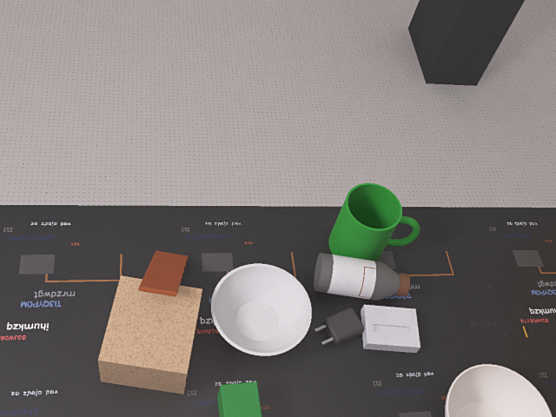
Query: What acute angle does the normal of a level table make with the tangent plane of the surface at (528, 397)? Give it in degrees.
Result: roughly 21°
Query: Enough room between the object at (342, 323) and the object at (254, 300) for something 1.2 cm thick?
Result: yes
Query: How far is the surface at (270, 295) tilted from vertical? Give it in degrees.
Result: roughly 47°
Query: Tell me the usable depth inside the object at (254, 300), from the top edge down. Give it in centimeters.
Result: roughly 3.5 cm
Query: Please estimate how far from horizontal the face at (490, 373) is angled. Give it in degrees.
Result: roughly 71°
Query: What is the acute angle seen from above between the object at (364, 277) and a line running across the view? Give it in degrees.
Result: roughly 4°
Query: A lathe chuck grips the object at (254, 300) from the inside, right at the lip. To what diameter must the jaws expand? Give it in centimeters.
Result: roughly 11.7 cm
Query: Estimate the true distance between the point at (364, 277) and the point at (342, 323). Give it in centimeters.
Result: roughly 6.5 cm
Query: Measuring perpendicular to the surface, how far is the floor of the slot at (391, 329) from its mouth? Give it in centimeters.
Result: roughly 0.3 cm
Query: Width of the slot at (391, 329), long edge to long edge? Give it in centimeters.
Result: roughly 1.1 cm
